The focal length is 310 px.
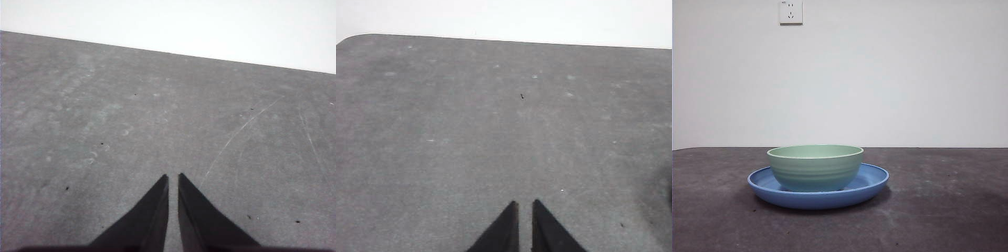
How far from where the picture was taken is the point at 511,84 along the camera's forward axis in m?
0.511

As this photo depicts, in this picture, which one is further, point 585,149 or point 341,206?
point 585,149

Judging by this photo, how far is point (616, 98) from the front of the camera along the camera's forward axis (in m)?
0.483

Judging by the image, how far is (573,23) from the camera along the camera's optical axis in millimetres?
677

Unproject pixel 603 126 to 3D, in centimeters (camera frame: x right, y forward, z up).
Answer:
(13.3, 41.2, 0.0)

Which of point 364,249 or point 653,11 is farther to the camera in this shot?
point 653,11

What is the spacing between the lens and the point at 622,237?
25.7 centimetres

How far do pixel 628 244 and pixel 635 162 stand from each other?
0.119 m

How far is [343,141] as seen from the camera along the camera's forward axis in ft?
1.174

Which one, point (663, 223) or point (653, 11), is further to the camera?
point (653, 11)

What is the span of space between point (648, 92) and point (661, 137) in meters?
0.143

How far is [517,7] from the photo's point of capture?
65.8 cm

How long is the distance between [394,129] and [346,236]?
155 millimetres

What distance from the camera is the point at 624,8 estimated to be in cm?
66.3

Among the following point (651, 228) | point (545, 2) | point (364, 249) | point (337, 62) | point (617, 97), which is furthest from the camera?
point (545, 2)

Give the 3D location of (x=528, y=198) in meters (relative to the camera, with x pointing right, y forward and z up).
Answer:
(0.023, 0.292, -0.068)

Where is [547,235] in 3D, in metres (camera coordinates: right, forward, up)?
(0.013, 0.090, -0.032)

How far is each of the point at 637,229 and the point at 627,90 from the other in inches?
11.95

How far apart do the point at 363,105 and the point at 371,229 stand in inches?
8.48

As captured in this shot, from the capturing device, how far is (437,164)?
1.084 feet

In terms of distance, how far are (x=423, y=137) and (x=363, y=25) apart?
423 millimetres

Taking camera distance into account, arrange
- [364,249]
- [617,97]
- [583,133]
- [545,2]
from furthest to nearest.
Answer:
[545,2]
[617,97]
[583,133]
[364,249]

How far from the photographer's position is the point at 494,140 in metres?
0.373
